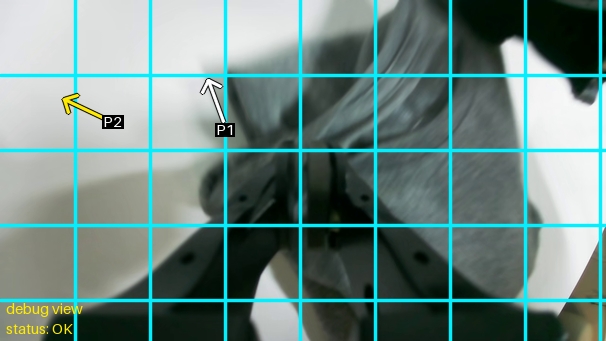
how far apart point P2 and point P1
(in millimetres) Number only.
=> 62
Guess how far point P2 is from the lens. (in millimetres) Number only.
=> 112
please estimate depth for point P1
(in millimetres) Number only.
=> 137
